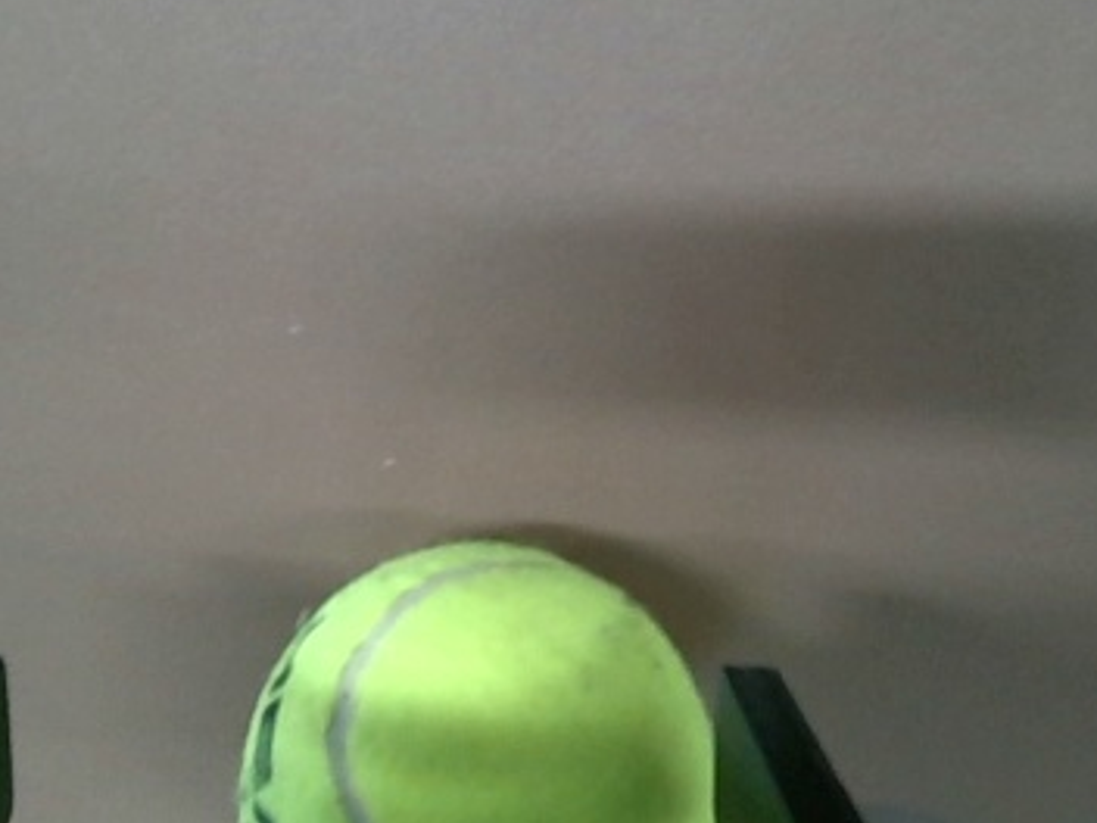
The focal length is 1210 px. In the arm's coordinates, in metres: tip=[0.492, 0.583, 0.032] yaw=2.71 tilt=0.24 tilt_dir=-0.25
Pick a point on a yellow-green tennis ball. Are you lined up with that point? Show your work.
Yellow-green tennis ball: pixel (478, 787)
Spot straight below the gripper: (374, 693)
Gap right in the picture ≈ 0.016 m
Gap up in the picture ≈ -0.008 m
Picture right, in the arm's axes = (cos(yaw), sin(yaw)) = (cos(2.71), sin(2.71)) = (-0.908, 0.418)
Picture up, in the arm's axes = (-sin(yaw), cos(yaw)) = (-0.418, -0.908)
Move = gap right * picture right + gap up * picture up = 0.016 * (-0.908, 0.418) + (-0.008) * (-0.418, -0.908) = (-0.011, 0.014) m
Goal = tip + move = (0.492, 0.583) + (-0.011, 0.014) = (0.481, 0.597) m
Length of the move = sqrt((-0.011)^2 + 0.014^2) = 0.018 m
Lined up (within 0.02 m)? 0.018 < 0.02, so yes
